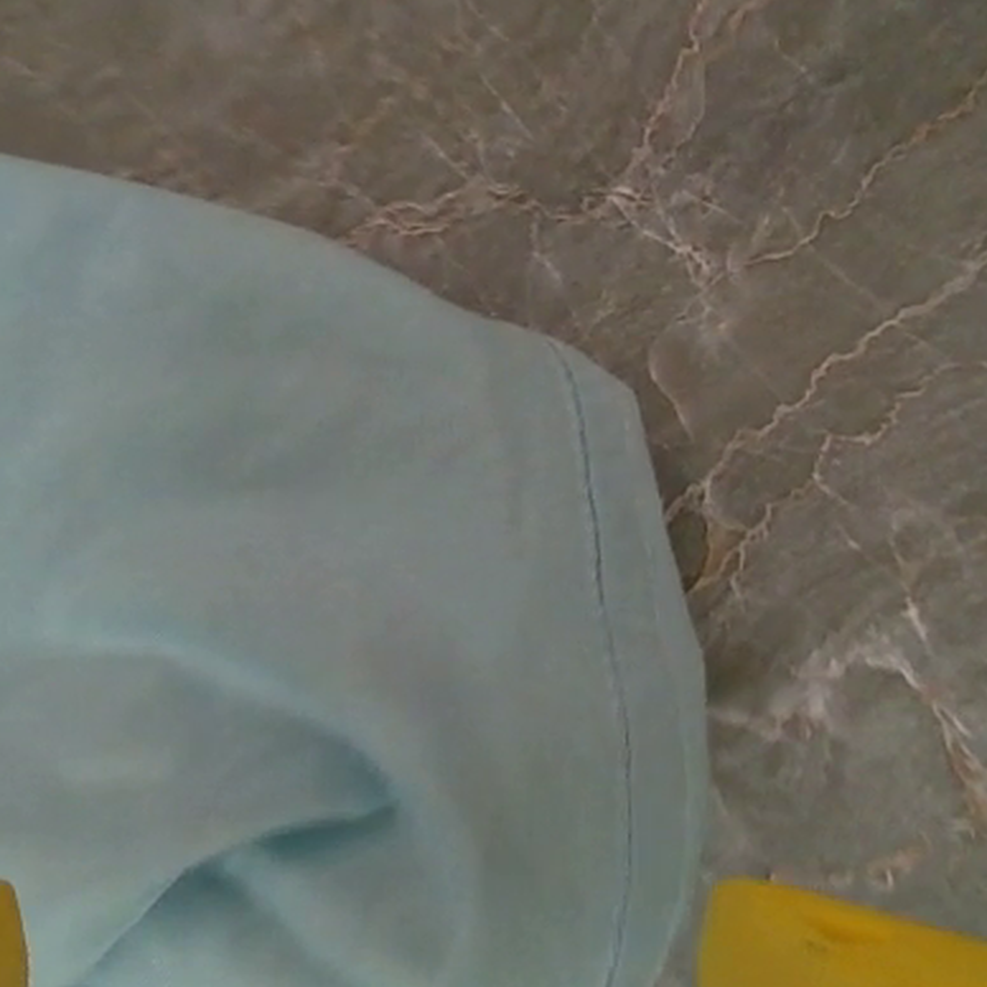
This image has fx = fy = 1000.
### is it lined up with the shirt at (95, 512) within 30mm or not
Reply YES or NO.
NO

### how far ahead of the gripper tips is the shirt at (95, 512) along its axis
7cm

